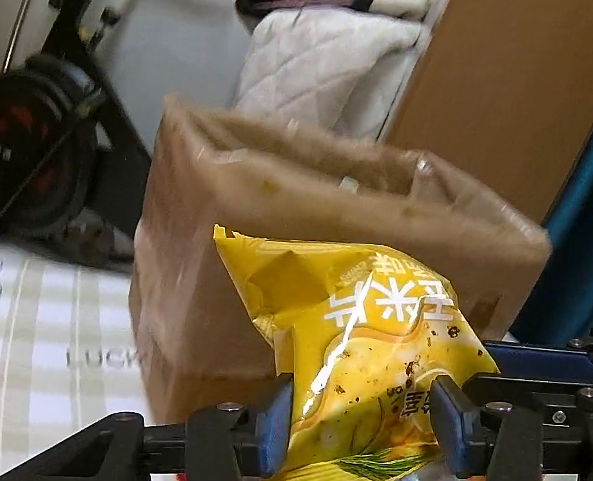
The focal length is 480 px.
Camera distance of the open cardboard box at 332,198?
~10.3 inches
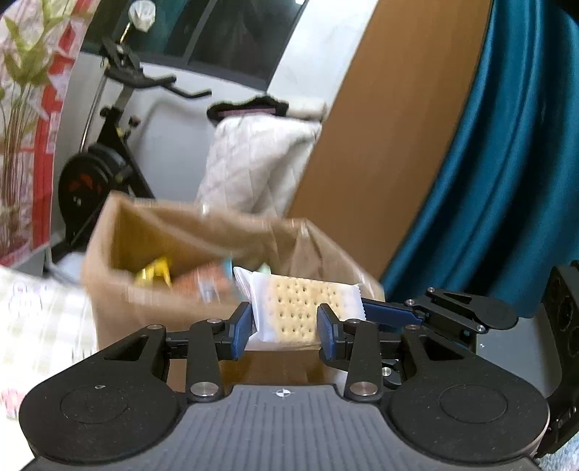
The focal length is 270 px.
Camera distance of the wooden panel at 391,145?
~23.6 inches
